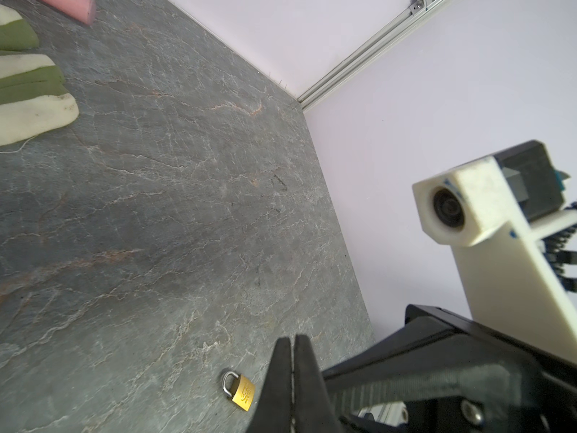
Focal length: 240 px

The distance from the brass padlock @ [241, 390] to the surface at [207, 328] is 0.070m.
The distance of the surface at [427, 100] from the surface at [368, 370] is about 0.674m.
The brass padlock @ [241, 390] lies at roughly 0.260m from the camera.
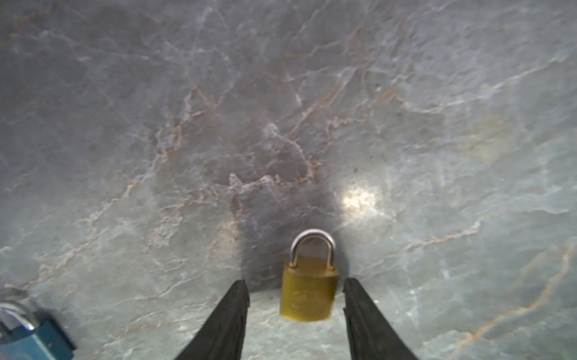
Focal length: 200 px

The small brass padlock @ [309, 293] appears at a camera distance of 0.089m.
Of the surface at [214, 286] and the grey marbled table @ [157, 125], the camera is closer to the grey marbled table @ [157, 125].
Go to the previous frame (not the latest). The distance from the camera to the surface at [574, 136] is 0.466m.
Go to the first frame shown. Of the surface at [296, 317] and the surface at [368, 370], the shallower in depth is the surface at [368, 370].
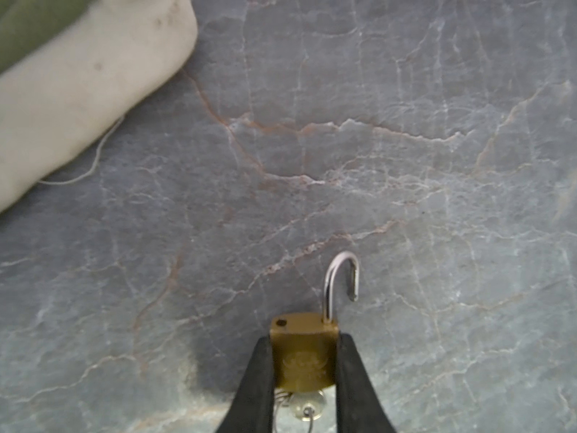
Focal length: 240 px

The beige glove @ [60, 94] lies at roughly 0.077m from the camera.
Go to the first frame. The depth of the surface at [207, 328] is 0.266m.
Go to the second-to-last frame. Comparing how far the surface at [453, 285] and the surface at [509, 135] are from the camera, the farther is the surface at [453, 285].
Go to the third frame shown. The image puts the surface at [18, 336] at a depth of 0.091m.
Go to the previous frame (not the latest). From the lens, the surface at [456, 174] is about 0.086m away.
